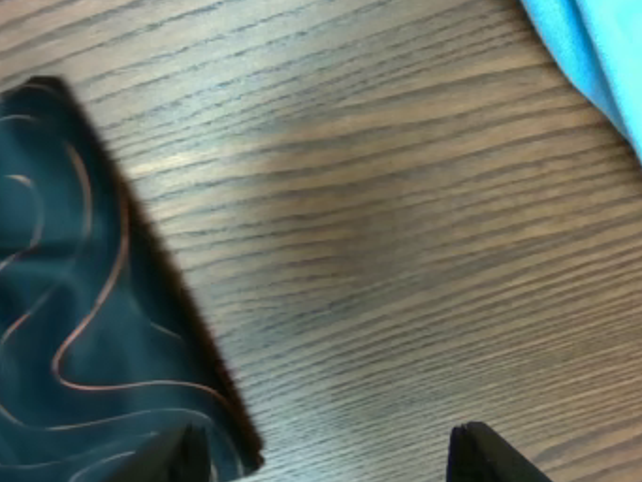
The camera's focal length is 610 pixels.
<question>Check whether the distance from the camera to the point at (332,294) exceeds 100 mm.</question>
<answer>Yes.</answer>
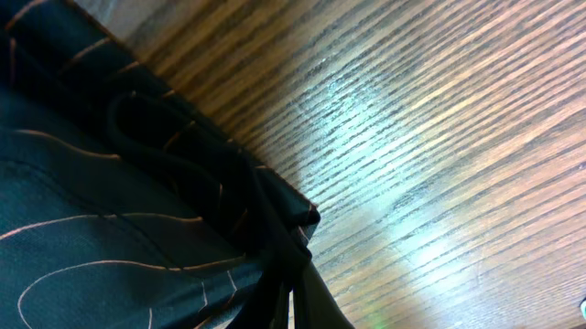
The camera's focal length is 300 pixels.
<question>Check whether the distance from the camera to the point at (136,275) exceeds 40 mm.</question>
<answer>Yes.</answer>
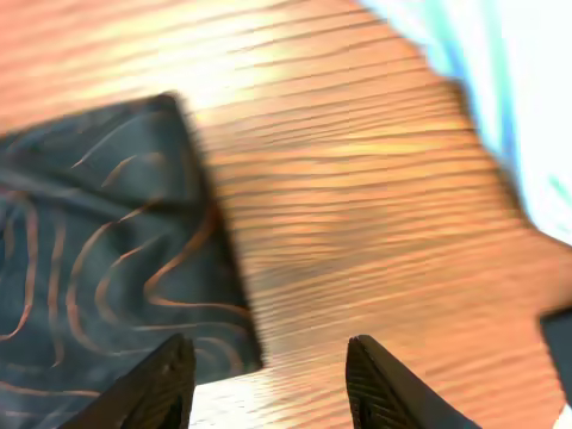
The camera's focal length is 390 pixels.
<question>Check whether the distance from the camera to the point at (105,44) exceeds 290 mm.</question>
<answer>No.</answer>
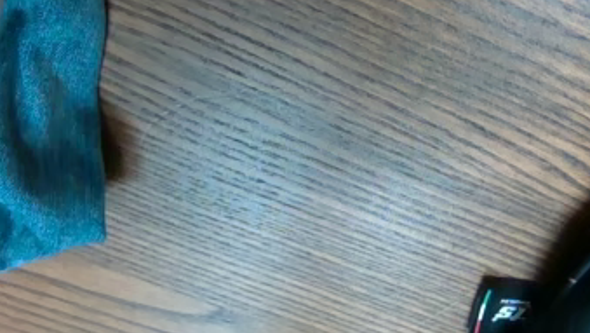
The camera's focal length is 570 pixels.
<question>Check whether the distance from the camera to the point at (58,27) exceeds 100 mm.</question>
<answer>Yes.</answer>
